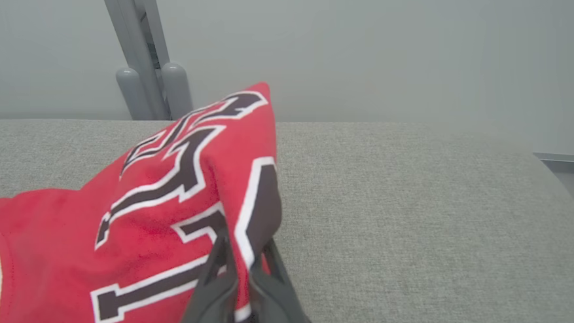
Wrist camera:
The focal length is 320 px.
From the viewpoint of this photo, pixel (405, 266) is 220mm away.
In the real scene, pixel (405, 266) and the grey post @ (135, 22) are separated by 487mm, point to point.
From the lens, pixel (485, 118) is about 705mm away.
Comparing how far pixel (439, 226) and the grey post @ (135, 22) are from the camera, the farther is the grey post @ (135, 22).
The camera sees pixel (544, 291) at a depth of 232mm.
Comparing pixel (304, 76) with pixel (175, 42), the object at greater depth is pixel (304, 76).
